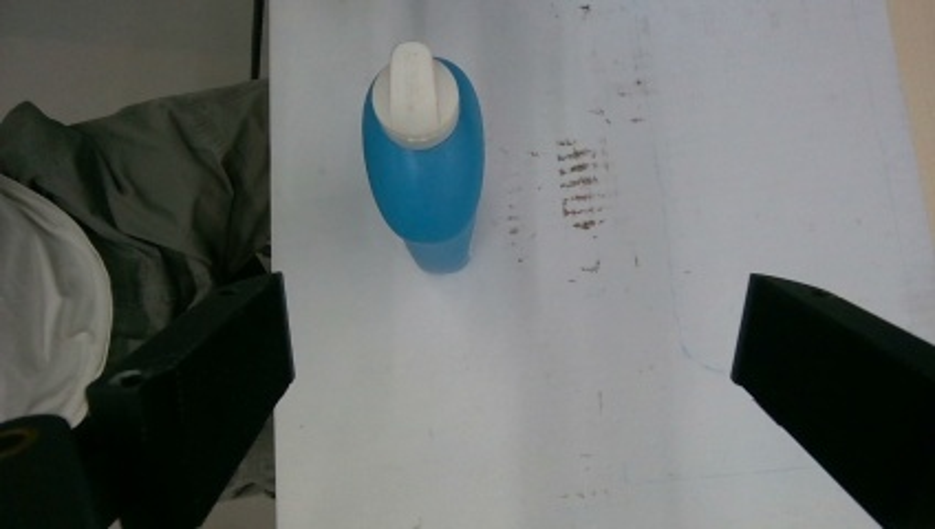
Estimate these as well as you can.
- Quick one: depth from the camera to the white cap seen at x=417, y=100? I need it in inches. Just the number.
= 6.8
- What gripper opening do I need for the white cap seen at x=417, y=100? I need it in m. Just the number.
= 0.031
